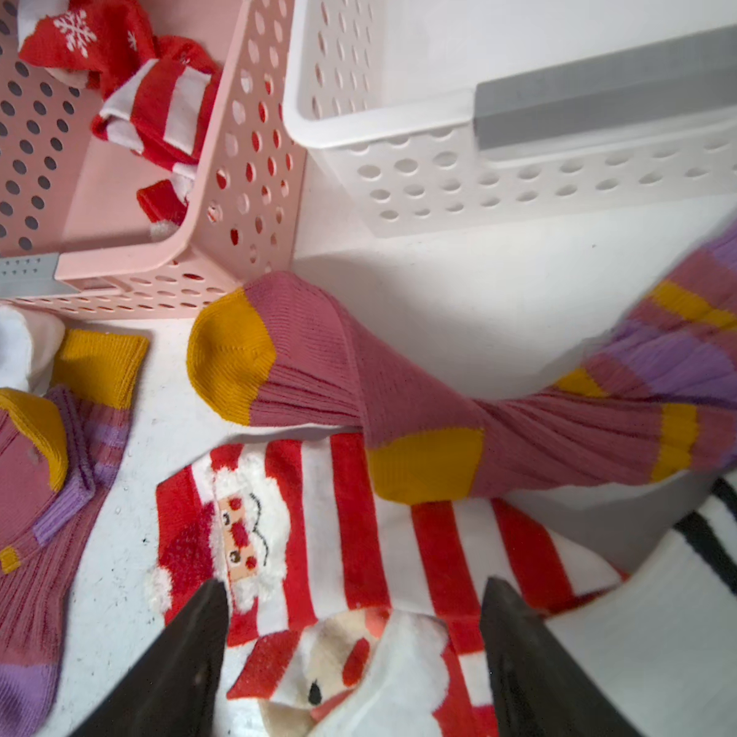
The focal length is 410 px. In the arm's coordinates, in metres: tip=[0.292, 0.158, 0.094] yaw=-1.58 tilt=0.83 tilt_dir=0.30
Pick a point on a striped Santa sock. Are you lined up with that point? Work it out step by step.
Striped Santa sock: at (272, 515)
Spot straight below the gripper: (408, 567)
Gap right in the picture ≈ -0.061 m
Gap up in the picture ≈ 0.015 m
Picture right, in the arm's axes = (cos(yaw), sin(yaw)) = (cos(-1.58), sin(-1.58)) = (-0.009, -1.000)
Picture up, in the arm's axes = (-sin(yaw), cos(yaw)) = (1.000, -0.009)
Move = gap right × picture right + gap up × picture up = -0.061 × (-0.009, -1.000) + 0.015 × (1.000, -0.009) = (0.016, 0.061) m
New position = tip + move = (0.292, 0.158) + (0.016, 0.061) = (0.308, 0.219) m
Distance to move = √(0.016² + 0.061²) = 0.063 m
Lined up (within 0.02 m)? 0.063 ≥ 0.02, so no
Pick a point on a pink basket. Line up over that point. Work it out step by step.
Pink basket: at (19, 188)
Spot straight below the gripper: (408, 567)
Gap right in the picture ≈ -0.252 m
Gap up in the picture ≈ 0.207 m
Picture right, in the arm's axes = (cos(yaw), sin(yaw)) = (cos(-1.58), sin(-1.58)) = (-0.009, -1.000)
Picture up, in the arm's axes = (-sin(yaw), cos(yaw)) = (1.000, -0.009)
Move = gap right × picture right + gap up × picture up = -0.252 × (-0.009, -1.000) + 0.207 × (1.000, -0.009) = (0.209, 0.250) m
New position = tip + move = (0.292, 0.158) + (0.209, 0.250) = (0.501, 0.408) m
Distance to move = √(0.209² + 0.250²) = 0.326 m
Already lined up (within 0.02 m)? 0.326 ≥ 0.02, so no
